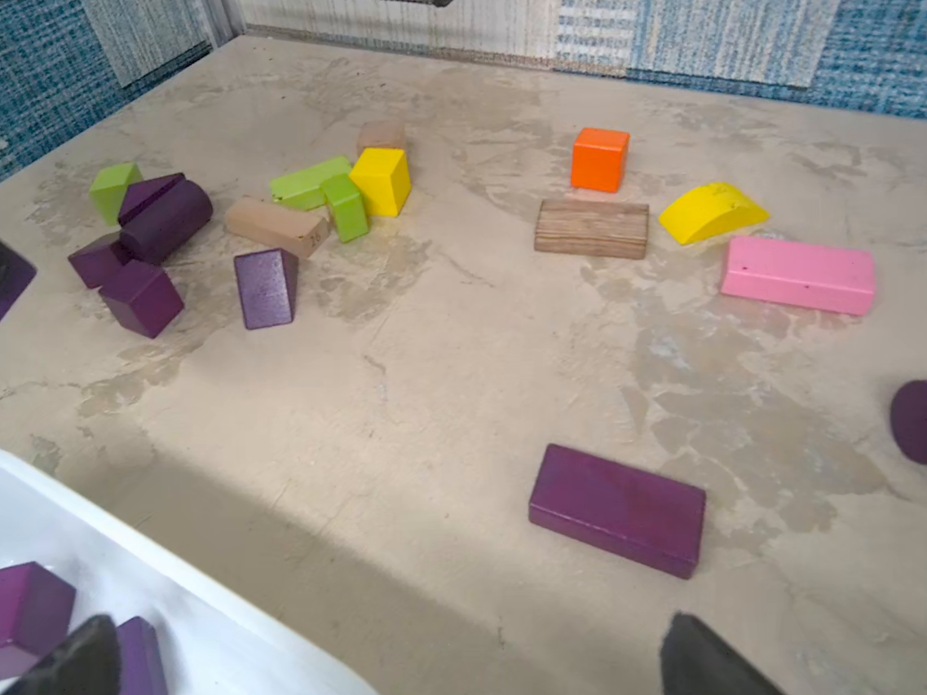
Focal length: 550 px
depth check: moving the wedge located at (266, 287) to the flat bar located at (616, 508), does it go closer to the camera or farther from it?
closer
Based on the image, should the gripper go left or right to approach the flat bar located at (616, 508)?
right
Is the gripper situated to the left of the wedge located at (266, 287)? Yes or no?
no
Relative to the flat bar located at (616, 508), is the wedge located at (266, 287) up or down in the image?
up
